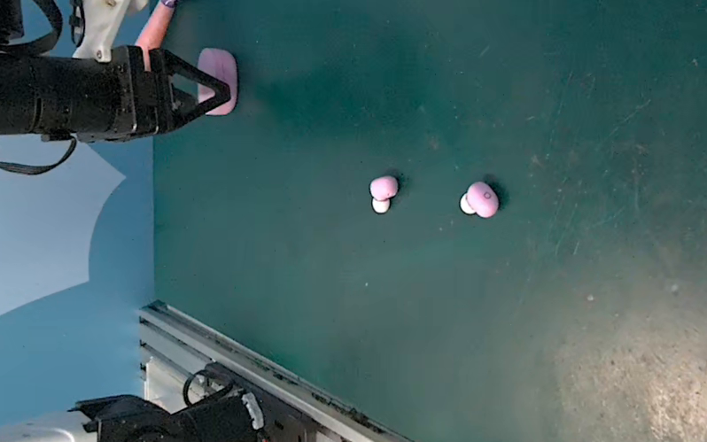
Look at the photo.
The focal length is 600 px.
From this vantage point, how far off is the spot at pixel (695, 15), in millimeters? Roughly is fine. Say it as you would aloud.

two hundred forty-seven millimetres

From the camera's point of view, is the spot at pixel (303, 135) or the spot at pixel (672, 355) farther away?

the spot at pixel (303, 135)

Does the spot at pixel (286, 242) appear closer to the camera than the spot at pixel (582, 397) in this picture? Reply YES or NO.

NO

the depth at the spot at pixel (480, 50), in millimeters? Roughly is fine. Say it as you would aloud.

three hundred fifty-three millimetres

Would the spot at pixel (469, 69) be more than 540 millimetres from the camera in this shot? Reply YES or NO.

NO

